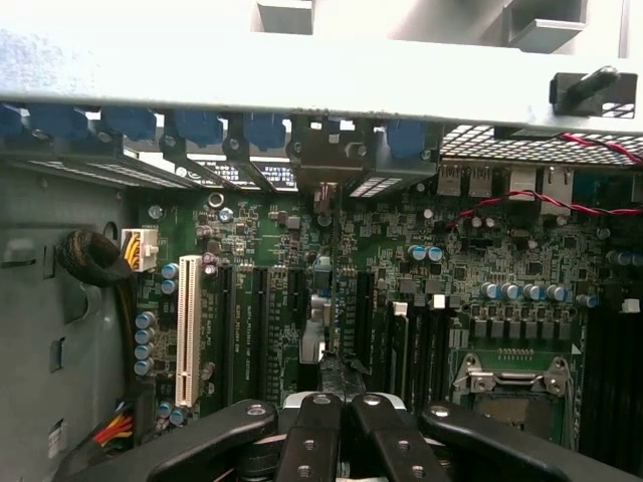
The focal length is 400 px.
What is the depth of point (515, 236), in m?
0.238
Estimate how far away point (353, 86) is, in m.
0.085
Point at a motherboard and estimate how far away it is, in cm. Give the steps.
Pixel: (460, 308)
Endpoints: (139, 294), (587, 312)
Apparent span = sqrt((587 - 139)^2 + (312 - 294)^2) = 448 px
Actual span: about 27.3 cm
Distance from the camera = focal length * actual span / apparent span = 400 * 27.3 / 448 = 24.4 cm
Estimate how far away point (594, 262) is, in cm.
24.0
